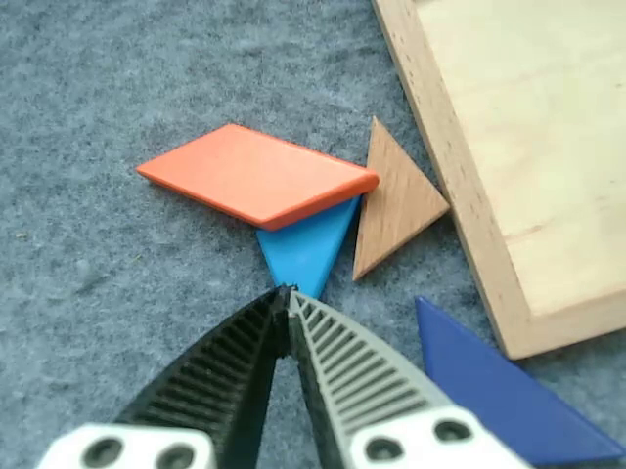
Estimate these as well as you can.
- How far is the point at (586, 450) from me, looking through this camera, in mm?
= 103
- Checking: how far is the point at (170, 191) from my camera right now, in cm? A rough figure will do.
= 14
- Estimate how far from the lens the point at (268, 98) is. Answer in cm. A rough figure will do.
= 14
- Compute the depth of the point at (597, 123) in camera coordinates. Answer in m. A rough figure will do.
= 0.12
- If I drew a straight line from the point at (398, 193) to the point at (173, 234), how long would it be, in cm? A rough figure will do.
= 7
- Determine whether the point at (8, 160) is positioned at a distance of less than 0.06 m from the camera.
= No.
